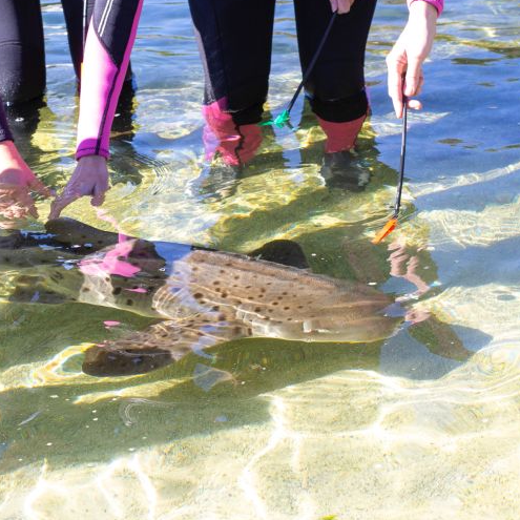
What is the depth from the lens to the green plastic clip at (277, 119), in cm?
416.8
